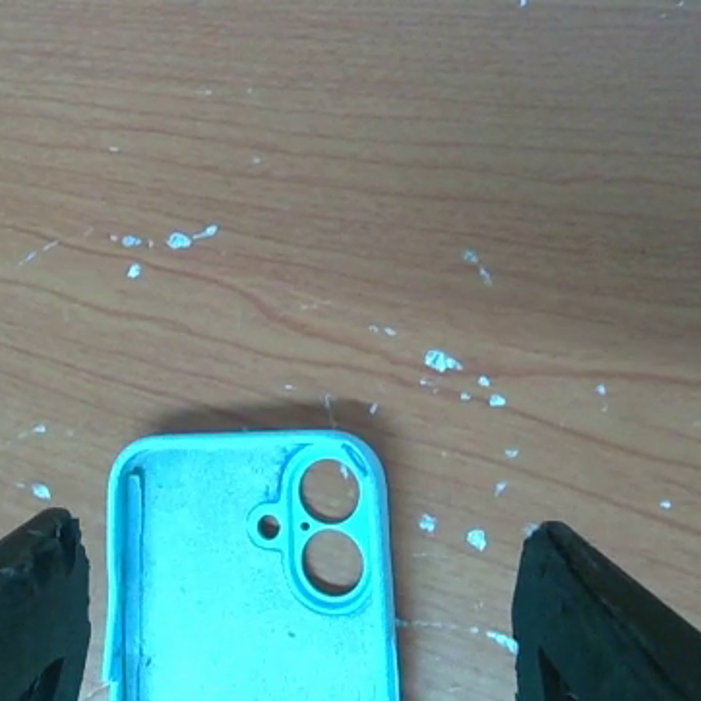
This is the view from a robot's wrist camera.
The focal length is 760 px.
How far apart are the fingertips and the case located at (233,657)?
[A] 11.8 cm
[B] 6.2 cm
A
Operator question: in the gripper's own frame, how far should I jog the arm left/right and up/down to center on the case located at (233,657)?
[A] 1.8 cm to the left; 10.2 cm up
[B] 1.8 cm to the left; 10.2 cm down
B
